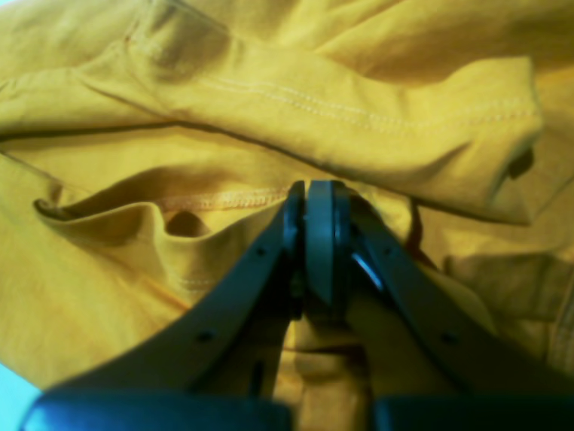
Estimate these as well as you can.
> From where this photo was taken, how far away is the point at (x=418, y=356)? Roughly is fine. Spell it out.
two inches
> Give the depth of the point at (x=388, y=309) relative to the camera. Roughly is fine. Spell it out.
three inches
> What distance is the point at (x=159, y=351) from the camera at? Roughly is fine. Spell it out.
two inches
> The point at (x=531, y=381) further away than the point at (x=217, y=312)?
no
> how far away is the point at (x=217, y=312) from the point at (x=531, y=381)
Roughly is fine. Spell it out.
two inches
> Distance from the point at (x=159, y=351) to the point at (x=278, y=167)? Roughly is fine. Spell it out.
four inches
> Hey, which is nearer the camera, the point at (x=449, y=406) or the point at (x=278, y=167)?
the point at (x=449, y=406)
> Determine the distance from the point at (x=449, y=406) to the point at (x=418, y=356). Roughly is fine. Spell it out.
one inch
